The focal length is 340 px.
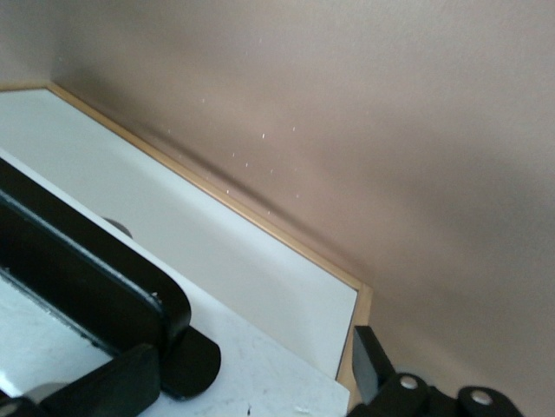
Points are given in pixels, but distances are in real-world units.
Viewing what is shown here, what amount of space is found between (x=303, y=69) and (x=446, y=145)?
0.10m

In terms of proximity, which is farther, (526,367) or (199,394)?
(526,367)

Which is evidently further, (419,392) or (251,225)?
(251,225)

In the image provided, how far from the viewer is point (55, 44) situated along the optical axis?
0.28 meters

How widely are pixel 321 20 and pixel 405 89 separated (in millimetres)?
66

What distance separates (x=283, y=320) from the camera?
8.72 inches

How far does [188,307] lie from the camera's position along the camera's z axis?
14.1 cm

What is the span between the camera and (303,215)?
265mm

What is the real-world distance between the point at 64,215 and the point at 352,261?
0.648 ft

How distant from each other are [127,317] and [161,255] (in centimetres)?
9.1

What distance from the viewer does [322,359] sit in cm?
20.9

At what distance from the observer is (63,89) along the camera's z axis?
0.30 metres

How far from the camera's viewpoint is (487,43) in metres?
0.18

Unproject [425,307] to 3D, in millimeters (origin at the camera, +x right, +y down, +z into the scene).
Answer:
(114, 76, 260)

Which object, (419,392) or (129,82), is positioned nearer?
(419,392)

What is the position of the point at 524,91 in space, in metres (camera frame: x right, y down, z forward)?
(0.135, -0.065, 0.183)

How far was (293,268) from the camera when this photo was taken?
0.26 meters

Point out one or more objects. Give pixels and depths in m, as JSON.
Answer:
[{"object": "white panel", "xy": [277, 365], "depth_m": 0.170}, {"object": "handle", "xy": [88, 268], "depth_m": 0.136}]
